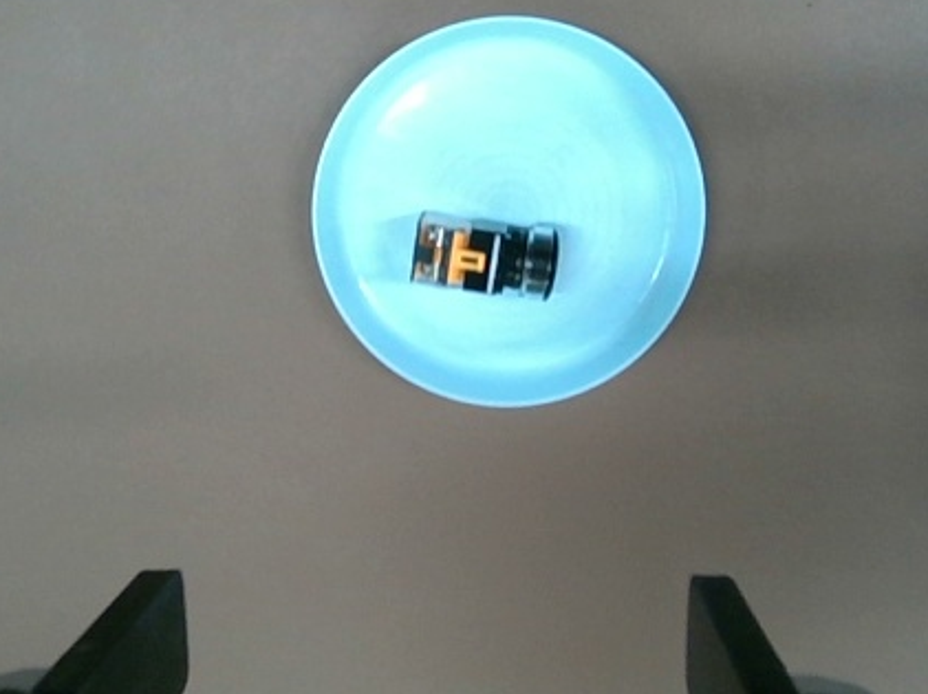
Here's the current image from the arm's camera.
What's the horizontal offset of the light blue plate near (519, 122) from the tool tip in this view? (Unit: inches) Answer: 0.9 to the right
What's the approach-axis offset to the light blue plate from the fingertips? (Unit: inches) Leave out the unit. Answer: 9.9
Need the vertical delta between the gripper's pointing axis and the light blue plate in gripper coordinates. (Unit: inches) Answer: 4.9 up
